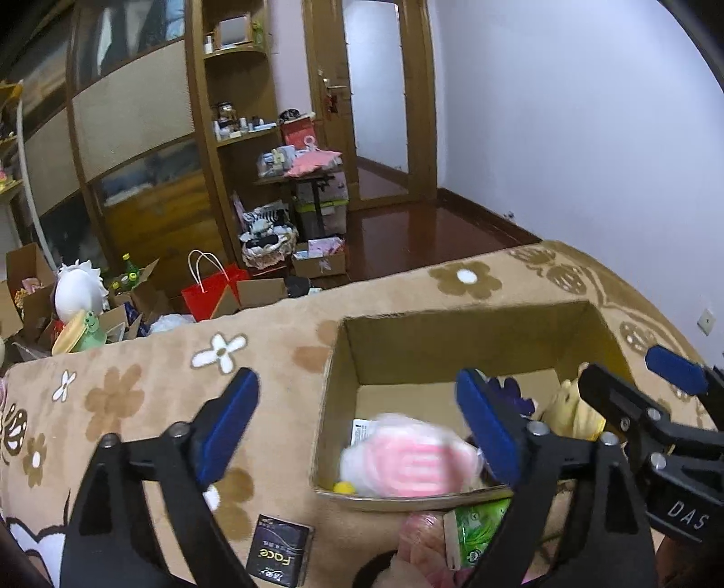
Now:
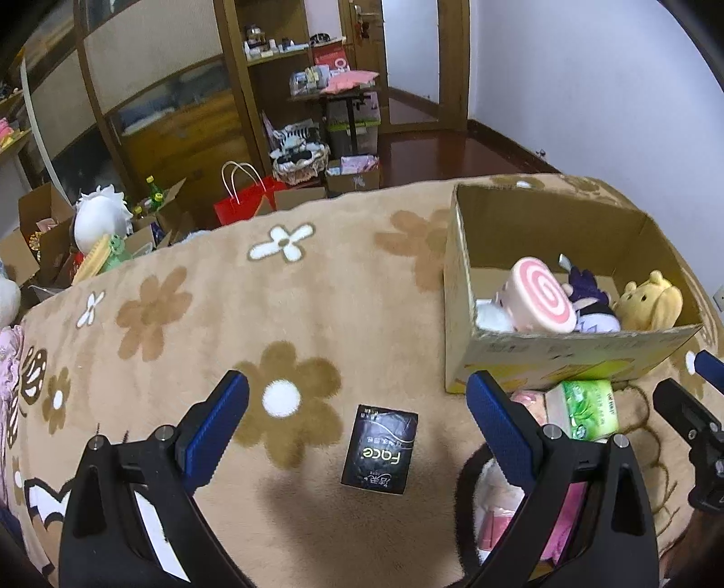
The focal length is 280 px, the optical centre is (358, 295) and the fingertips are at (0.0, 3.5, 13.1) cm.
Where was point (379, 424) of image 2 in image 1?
[273, 532]
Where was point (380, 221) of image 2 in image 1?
[306, 333]
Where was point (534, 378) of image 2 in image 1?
[421, 506]
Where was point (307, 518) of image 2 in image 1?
out of view
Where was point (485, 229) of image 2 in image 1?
[383, 353]
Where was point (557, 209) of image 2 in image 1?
[467, 322]
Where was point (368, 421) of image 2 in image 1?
[264, 528]
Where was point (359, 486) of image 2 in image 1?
[257, 576]
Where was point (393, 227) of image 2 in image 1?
[317, 340]
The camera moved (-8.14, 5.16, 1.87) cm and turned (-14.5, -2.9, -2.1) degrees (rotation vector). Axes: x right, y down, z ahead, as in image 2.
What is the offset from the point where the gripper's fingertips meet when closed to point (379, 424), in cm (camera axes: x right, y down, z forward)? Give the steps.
In image 1: (273, 532)
Lens distortion: too large to triangulate
Estimated depth: about 18.5 cm
Right of the camera: about 1.5 cm
Down from the camera: about 9.2 cm
Offset = (right, down, depth) - fingertips = (1.5, 9.2, 18.5) - (0.0, 3.5, 13.1) = (1.5, 5.7, 5.4) cm
Between the fingers? no
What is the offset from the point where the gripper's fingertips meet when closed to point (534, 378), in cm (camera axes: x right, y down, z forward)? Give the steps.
In image 1: (421, 506)
Lens distortion: too large to triangulate
Estimated depth: about 17.2 cm
Right of the camera: about 13.1 cm
Down from the camera: about 6.2 cm
Offset = (right, down, depth) - fingertips = (13.1, 6.2, 17.2) - (0.0, 3.5, 13.1) = (13.1, 2.7, 4.1) cm
Between the fingers? no
